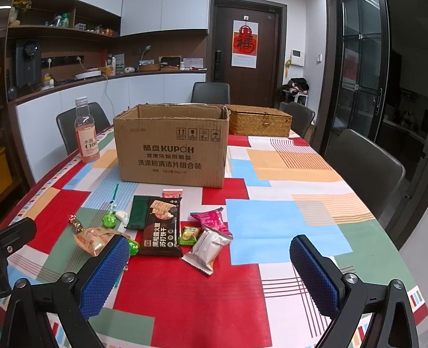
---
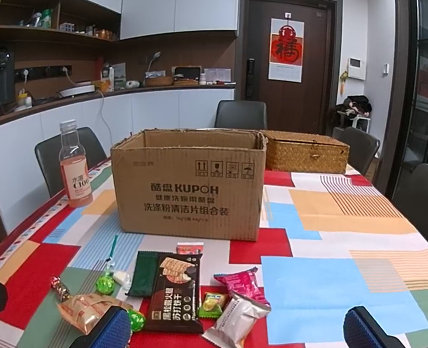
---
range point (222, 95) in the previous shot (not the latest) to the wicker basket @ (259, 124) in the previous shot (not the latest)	1244 mm
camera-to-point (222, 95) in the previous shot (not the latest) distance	1826 mm
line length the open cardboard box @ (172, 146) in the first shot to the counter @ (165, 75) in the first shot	1942 mm
